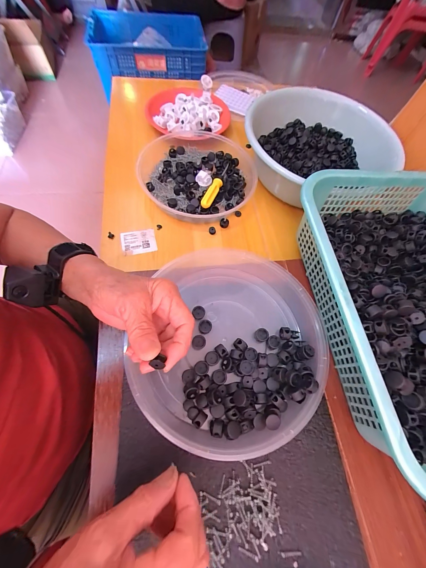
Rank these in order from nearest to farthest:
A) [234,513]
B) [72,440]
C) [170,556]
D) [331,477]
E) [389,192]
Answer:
[170,556], [234,513], [331,477], [72,440], [389,192]

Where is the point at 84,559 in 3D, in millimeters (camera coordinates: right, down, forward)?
(-82, 176, 144)

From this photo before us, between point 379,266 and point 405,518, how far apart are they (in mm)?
304

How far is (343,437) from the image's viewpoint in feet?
0.93

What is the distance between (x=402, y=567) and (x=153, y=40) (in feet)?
5.71

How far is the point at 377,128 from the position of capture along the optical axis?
46.2 cm

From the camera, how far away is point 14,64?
1.12 metres

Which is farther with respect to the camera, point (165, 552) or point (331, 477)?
point (331, 477)

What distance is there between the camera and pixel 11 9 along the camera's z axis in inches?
47.62

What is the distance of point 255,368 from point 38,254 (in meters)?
0.29

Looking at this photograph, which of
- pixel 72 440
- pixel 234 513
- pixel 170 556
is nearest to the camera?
pixel 170 556

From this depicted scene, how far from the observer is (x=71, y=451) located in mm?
323

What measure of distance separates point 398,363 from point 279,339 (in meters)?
0.12

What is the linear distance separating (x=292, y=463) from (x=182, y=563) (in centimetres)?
15.7

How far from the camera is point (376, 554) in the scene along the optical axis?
0.24m

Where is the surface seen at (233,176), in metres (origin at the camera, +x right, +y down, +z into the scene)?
(0.041, -0.218, 0.459)

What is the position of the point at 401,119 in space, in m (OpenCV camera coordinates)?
(0.398, -0.345, 0.474)

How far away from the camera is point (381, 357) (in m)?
0.23

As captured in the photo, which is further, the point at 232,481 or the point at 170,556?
the point at 232,481

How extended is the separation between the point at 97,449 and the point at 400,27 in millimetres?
2897

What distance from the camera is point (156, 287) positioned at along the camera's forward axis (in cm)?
21.2

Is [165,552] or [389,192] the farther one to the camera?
[389,192]

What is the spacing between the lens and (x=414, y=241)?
1.136 ft
